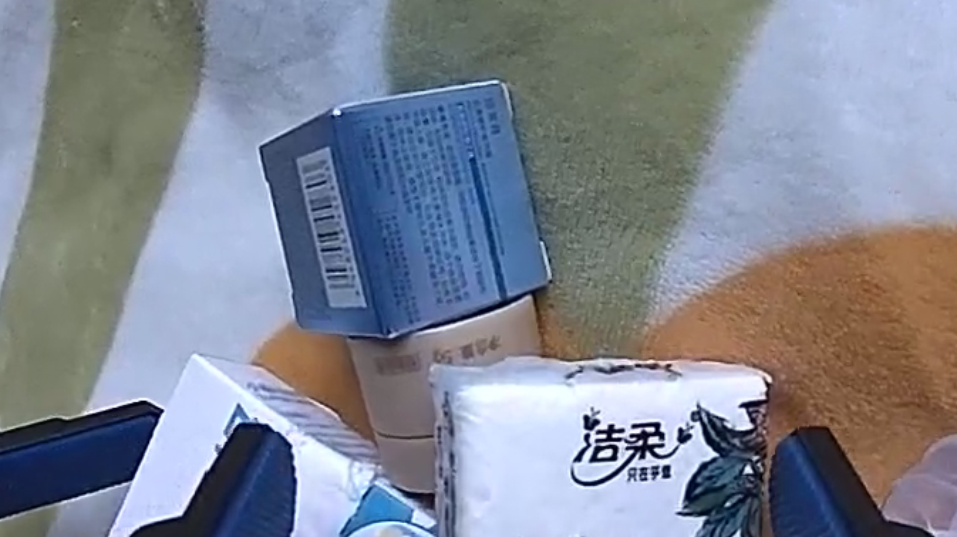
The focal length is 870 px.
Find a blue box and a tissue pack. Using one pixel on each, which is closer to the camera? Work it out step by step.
Blue box: pixel (401, 202), depth ≈ 13.7 cm
Tissue pack: pixel (599, 490), depth ≈ 11.3 cm
Compare the depths: 11.3 < 13.7
Closer to the camera: tissue pack
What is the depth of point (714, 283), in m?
0.127
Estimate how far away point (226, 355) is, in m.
0.201
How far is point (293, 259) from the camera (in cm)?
15.4
